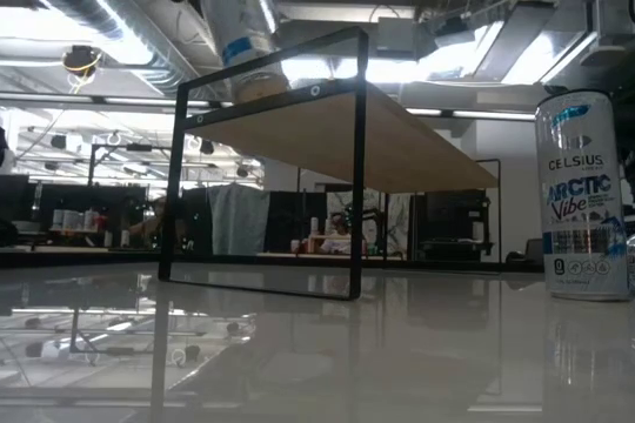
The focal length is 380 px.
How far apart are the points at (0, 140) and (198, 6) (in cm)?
25.4
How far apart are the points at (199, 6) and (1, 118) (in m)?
0.243
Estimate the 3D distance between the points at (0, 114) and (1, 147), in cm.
3.6
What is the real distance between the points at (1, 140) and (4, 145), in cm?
0.6
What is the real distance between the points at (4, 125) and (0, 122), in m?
0.005
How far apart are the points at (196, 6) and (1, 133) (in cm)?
25.0
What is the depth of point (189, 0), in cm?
41.7
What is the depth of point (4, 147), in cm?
41.0
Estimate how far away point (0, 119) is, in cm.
41.0
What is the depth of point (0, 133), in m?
0.411
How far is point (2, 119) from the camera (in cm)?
41.3
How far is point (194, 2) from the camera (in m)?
0.416
